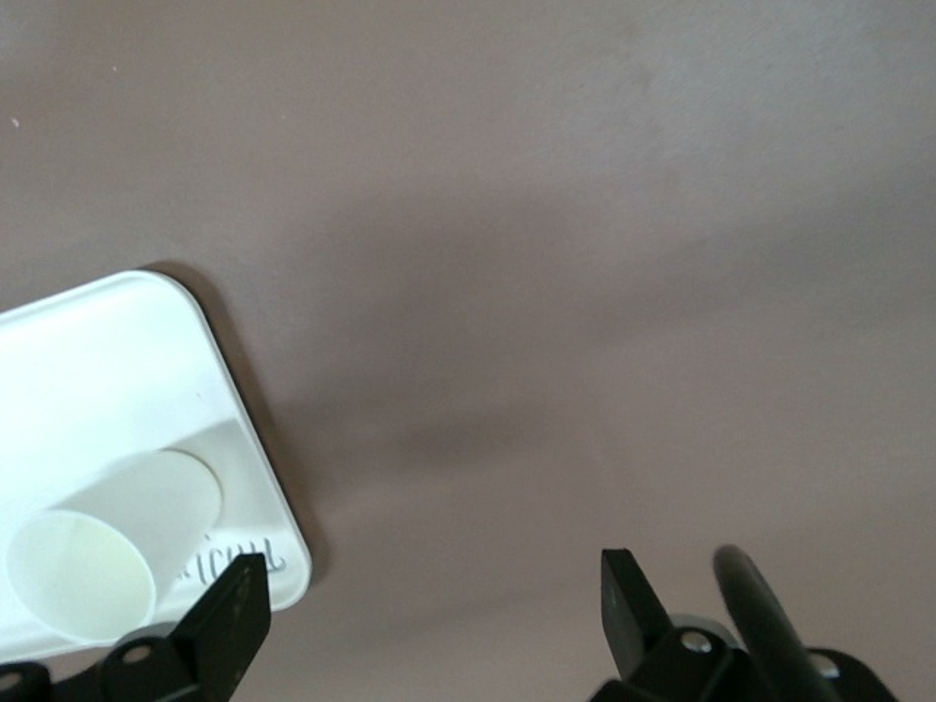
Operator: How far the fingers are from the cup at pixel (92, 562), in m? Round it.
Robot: 0.25 meters
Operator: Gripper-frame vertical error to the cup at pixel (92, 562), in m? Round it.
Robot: down: 0.07 meters
